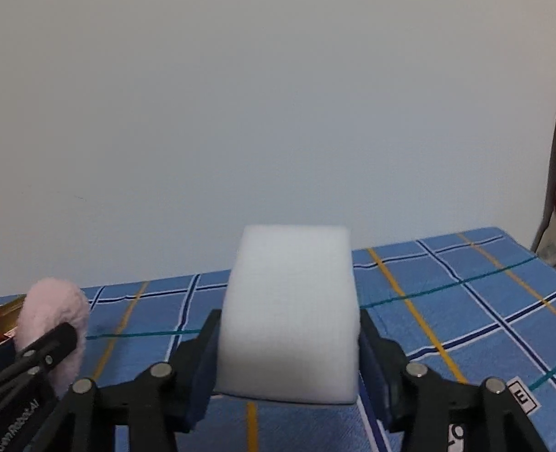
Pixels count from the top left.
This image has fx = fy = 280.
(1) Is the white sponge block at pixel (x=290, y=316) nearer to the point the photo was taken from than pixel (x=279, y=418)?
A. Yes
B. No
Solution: A
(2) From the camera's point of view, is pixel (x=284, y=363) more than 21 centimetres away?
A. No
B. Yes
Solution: A
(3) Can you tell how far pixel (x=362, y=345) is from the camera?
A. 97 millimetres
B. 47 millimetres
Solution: A
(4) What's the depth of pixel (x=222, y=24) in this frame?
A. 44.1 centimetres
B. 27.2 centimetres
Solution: B
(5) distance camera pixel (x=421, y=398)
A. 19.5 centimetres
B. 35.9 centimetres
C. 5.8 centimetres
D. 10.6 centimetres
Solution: C
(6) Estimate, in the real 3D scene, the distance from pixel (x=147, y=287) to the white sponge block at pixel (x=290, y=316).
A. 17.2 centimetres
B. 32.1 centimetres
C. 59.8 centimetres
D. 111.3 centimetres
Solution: B
